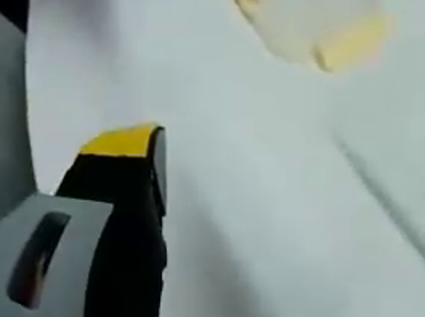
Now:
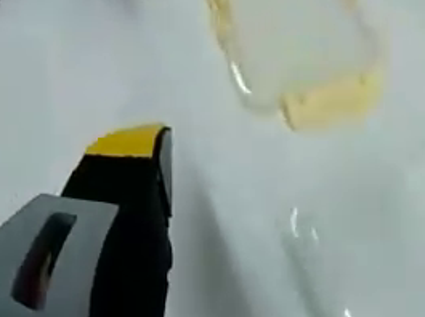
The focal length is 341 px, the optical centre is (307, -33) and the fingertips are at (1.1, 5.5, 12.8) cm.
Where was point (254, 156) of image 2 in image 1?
[299, 95]
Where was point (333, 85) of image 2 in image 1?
[349, 34]
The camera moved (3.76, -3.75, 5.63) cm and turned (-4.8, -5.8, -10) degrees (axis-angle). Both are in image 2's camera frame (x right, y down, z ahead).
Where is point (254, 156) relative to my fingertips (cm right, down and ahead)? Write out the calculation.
Match in image 1: (299, 95)
Lens distortion: too large to triangulate
Depth by eye ≈ 17.5 cm
Right of the camera ≈ -3.1 cm
Down from the camera ≈ 11.0 cm
Offset = (right, down, depth) - fingertips = (-3.1, 11.0, 17.5) - (1.1, 5.5, 12.8) = (-4.2, 5.5, 4.7) cm
Would closing now pinch that exact spot? no
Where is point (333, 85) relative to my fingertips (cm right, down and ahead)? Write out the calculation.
Match in image 1: (349, 34)
Lens distortion: small
Corrected for the turn = (349, 34) rotated by (4.8, 5.8, 10) degrees = (374, 15)
Shift in y = 15 - 85 = -70 px
Pixels from centre = 15 - (-33) = 48 px
Depth = (focal length · move down - pixels from centre · move ahead) / shift = (341 · (-3.75) - 48 · 5.63) / (-70) = (-1278.75 - 270.24) / (-70) = -1548.99 / (-70) = 22.1 cm
Right of the camera ≈ 1.7 cm
Down from the camera ≈ 8.0 cm
Offset = (right, down, depth) - fingertips = (1.7, 8.0, 22.1) - (1.1, 5.5, 12.8) = (0.6, 2.5, 9.3) cm
Would closing now pinch that exact spot? no
